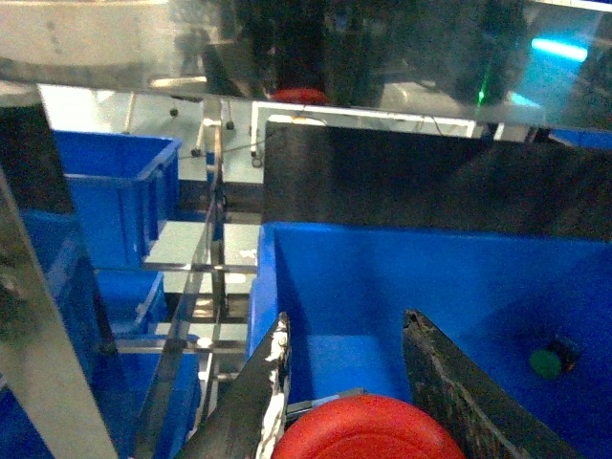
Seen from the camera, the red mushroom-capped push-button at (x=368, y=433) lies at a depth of 6.6cm.
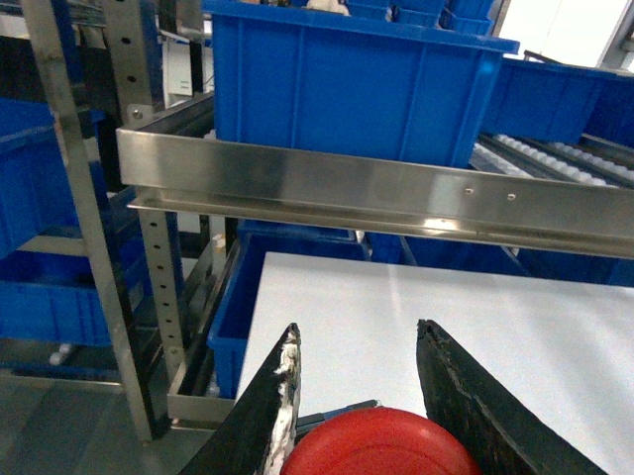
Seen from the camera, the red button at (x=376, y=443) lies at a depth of 6.8cm.
